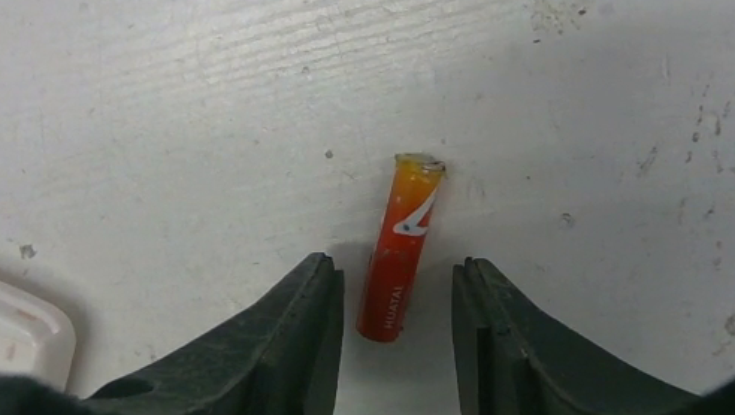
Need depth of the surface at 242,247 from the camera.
15.8 cm
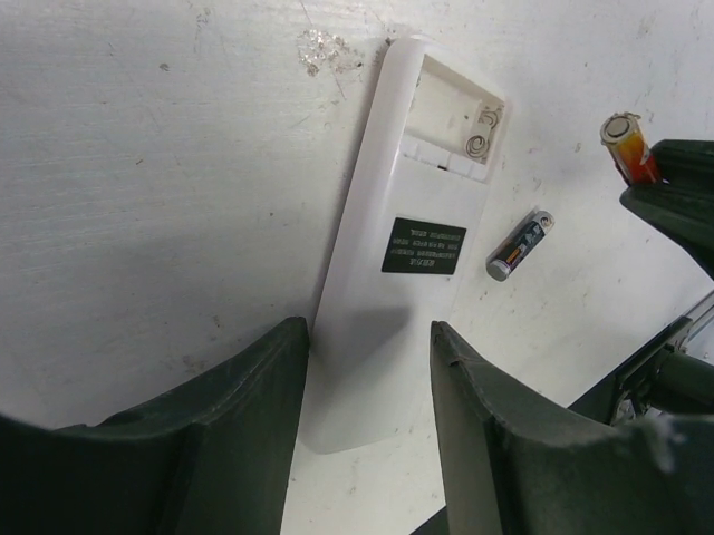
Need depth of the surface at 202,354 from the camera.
13.5 cm
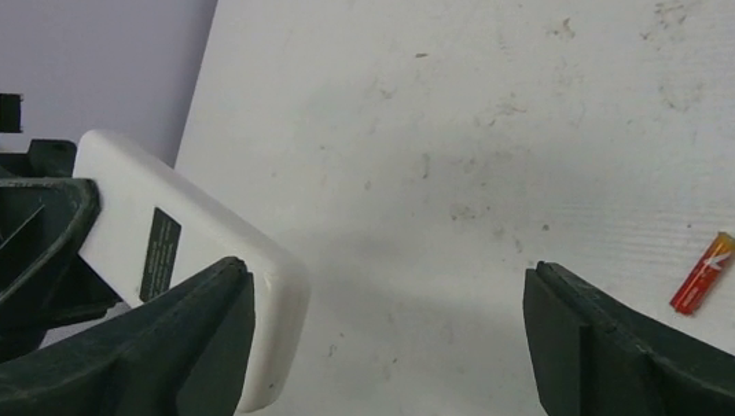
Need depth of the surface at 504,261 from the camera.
36.5 cm
